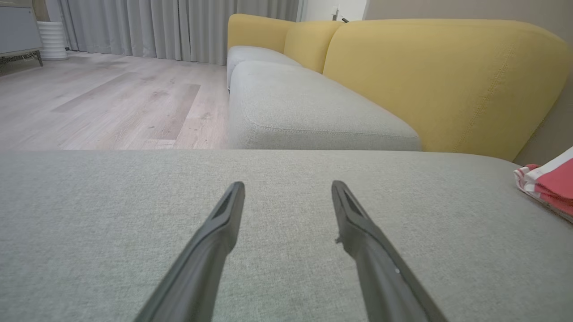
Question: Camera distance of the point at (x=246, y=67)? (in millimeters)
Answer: 1153 millimetres

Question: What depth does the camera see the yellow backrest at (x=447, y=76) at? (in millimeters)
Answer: 633 millimetres

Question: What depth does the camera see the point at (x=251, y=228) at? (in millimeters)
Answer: 183 millimetres

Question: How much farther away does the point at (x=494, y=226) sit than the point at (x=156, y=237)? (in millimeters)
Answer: 68 millimetres

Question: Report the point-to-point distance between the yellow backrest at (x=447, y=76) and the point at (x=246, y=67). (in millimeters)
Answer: 905 millimetres

